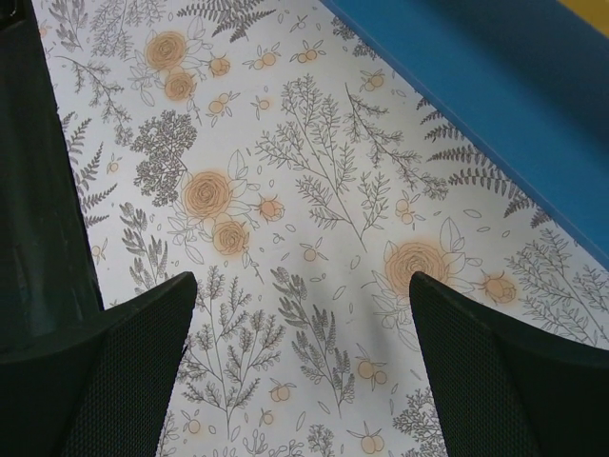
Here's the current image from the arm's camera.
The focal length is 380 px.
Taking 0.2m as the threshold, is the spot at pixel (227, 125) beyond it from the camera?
Yes
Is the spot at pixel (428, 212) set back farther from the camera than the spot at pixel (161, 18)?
No
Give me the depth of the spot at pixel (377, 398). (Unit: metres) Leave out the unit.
0.251
